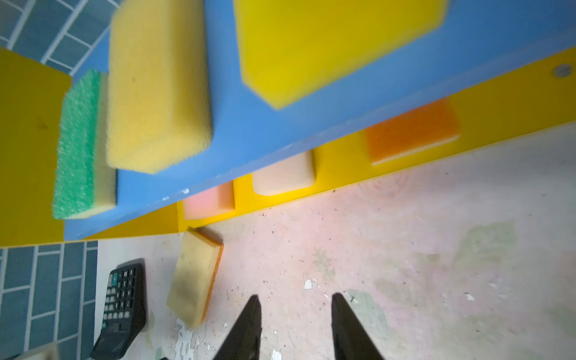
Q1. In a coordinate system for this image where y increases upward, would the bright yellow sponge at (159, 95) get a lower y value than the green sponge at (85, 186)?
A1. No

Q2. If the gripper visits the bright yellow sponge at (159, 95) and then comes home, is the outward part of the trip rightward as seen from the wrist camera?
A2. No

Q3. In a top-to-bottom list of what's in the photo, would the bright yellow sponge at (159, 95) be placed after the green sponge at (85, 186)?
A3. No

